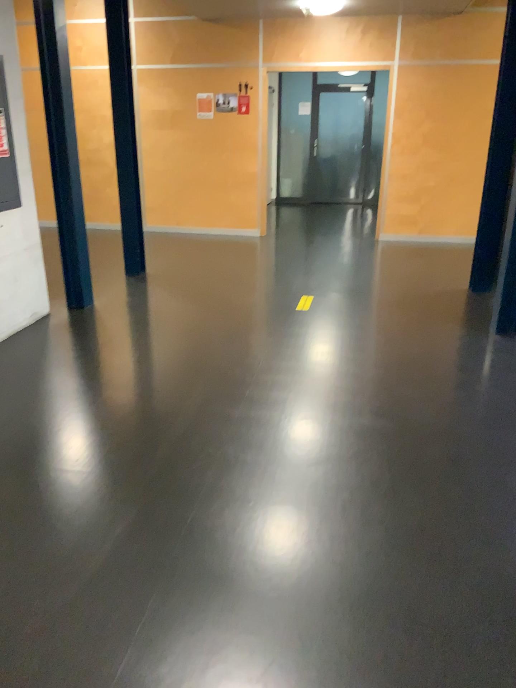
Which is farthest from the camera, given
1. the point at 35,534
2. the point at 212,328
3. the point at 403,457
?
the point at 212,328

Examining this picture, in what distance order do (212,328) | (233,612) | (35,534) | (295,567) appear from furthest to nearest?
(212,328) > (35,534) > (295,567) > (233,612)

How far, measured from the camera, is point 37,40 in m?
3.93

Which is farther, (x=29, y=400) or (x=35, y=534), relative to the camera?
(x=29, y=400)

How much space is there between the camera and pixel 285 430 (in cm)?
279

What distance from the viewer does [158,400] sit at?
3.09 meters

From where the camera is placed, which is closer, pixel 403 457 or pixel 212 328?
pixel 403 457

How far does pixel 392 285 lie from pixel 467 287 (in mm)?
622

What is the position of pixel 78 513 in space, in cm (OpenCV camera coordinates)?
(-67, 67, 215)

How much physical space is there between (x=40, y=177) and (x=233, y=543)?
326 centimetres

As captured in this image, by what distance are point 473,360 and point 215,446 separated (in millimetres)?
1806

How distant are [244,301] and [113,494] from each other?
2.51m

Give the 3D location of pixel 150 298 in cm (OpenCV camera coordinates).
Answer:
(-86, -31, 460)

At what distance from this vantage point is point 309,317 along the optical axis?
4.29 metres

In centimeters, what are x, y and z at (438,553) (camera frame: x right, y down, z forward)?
(63, 75, 198)

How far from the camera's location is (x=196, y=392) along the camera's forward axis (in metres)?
3.19

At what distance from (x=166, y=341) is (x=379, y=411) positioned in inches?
61.8

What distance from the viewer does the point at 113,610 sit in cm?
172

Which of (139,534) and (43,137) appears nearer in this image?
(139,534)

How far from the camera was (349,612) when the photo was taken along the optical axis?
1724 millimetres

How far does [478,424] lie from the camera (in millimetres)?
2760

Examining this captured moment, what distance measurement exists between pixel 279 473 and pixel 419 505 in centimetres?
58

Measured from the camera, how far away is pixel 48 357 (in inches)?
144
